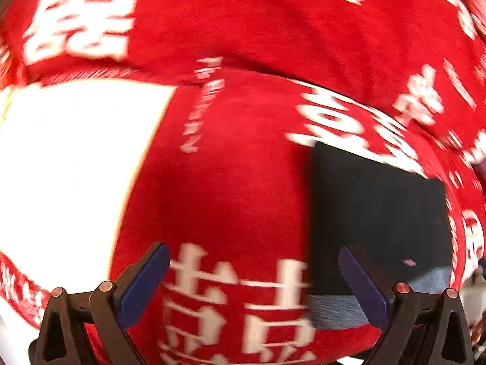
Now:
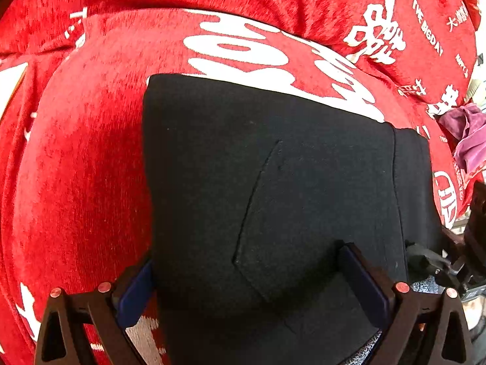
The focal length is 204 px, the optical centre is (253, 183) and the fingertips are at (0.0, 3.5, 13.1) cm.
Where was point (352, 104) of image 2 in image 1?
[401, 161]
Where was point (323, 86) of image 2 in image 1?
[381, 147]
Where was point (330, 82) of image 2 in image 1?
[385, 143]
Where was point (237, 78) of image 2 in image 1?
[337, 142]
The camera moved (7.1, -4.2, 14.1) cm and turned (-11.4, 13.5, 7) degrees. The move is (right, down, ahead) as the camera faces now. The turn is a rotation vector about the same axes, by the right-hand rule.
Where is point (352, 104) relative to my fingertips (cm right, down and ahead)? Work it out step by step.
Match in image 1: (401, 161)
Lens distortion: too large to triangulate
Depth ≈ 26.4 cm
Right of the camera ≈ 15.0 cm
Down from the camera ≈ -12.0 cm
From the fingertips = (right, down, depth) - fingertips = (15.0, -12.0, 26.4) - (0.0, 3.5, 13.1) = (15.0, -15.5, 13.3) cm
Between the fingers? no
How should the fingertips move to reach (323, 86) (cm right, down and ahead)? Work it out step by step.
Match in image 1: (381, 147)
Lens distortion: too large to triangulate
Depth ≈ 25.2 cm
Right of the camera ≈ 9.9 cm
Down from the camera ≈ -13.7 cm
From the fingertips = (right, down, depth) - fingertips = (9.9, -13.7, 25.2) - (0.0, 3.5, 13.1) = (9.9, -17.2, 12.1) cm
Between the fingers? no
